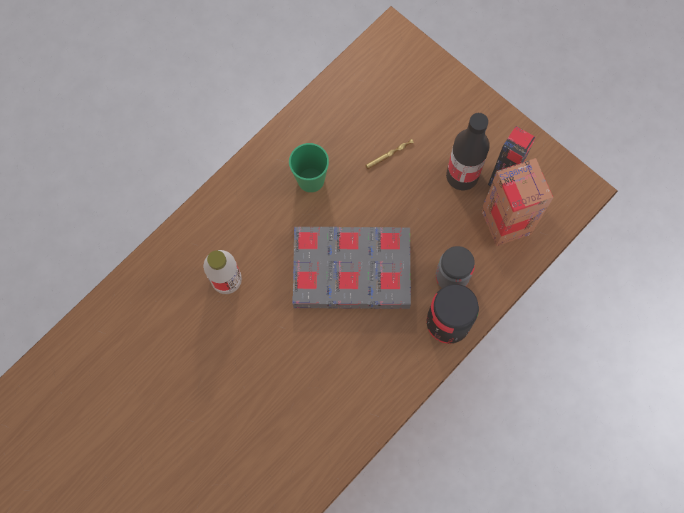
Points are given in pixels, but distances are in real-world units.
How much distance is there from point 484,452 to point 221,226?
2.938 ft

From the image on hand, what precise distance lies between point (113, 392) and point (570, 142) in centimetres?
136.6

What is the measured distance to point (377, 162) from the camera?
169.0 centimetres

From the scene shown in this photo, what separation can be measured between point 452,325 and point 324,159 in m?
0.380

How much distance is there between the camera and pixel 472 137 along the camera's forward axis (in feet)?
4.917

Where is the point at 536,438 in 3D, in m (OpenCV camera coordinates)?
(0.456, 0.426, 2.163)

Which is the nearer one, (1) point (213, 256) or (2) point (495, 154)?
(1) point (213, 256)

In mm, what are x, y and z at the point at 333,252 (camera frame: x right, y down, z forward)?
(-14, -7, 1617)

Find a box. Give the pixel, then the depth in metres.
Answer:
(514, 150), 1.511 metres

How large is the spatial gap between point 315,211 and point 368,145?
16.1cm

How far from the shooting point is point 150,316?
5.319 ft

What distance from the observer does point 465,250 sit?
1.551 metres

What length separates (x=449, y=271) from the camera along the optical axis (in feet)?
5.053

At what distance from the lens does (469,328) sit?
151.9 cm

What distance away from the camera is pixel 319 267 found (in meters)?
1.610

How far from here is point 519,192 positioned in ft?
4.845

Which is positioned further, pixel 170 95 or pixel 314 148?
pixel 170 95

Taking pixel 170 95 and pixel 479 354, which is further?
pixel 170 95
